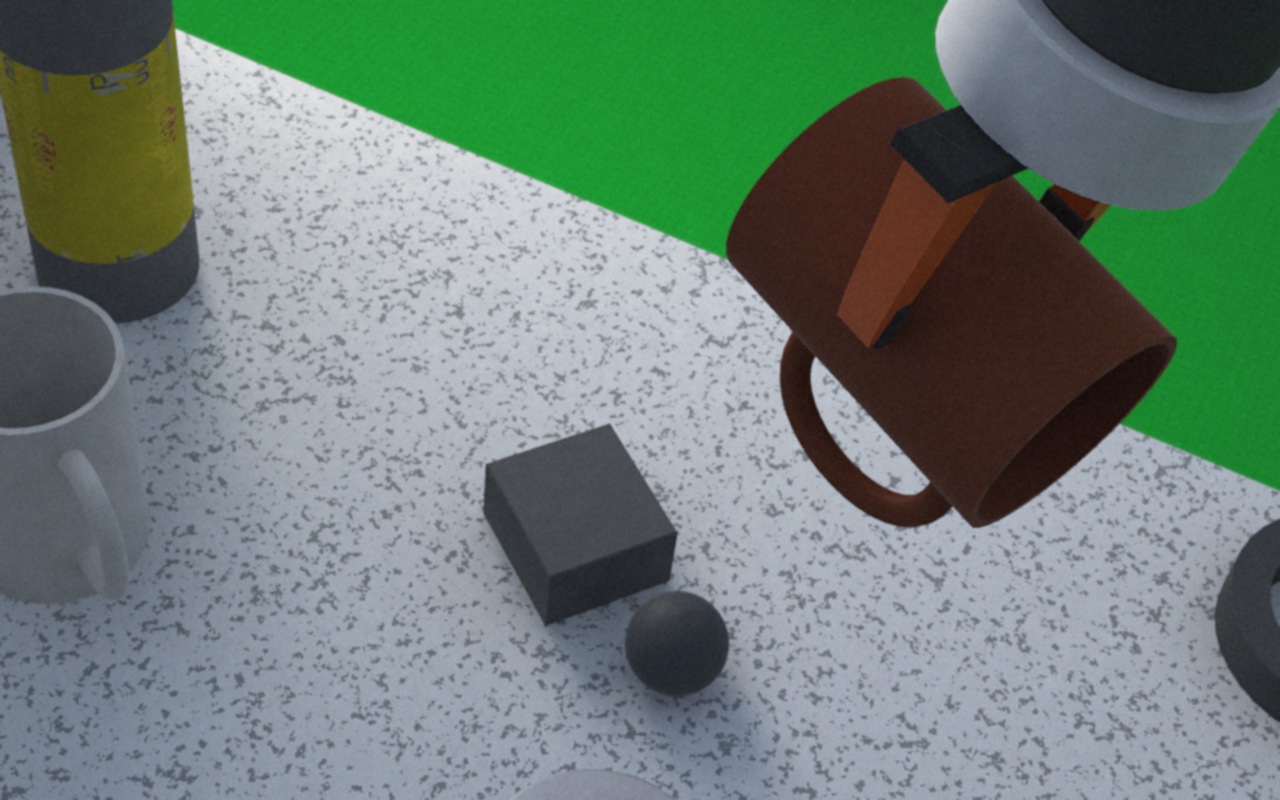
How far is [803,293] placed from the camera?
1.872 ft

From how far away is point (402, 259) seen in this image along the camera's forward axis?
0.987m

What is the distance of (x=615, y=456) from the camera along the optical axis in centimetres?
87.3

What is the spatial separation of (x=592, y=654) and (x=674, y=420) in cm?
13.5

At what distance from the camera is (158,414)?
912mm

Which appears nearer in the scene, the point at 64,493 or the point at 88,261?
the point at 64,493

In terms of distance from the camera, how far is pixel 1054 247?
55.4 centimetres

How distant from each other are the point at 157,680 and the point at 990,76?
18.63 inches

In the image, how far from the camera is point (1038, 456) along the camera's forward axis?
23.70 inches

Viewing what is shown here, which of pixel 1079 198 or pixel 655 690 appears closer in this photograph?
pixel 1079 198

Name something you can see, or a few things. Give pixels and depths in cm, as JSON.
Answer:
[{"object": "mug", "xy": [960, 333], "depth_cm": 54.3}]

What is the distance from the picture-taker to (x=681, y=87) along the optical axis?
2.043m

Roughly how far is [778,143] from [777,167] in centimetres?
144.9

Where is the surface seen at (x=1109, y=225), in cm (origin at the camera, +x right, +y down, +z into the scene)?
(45.4, -16.9, 196.7)

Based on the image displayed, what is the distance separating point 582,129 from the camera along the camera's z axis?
1.989 metres

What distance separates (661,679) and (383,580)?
13.2 cm

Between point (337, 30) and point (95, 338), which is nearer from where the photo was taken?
point (95, 338)

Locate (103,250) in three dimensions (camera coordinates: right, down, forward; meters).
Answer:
(-0.239, -0.067, 0.908)
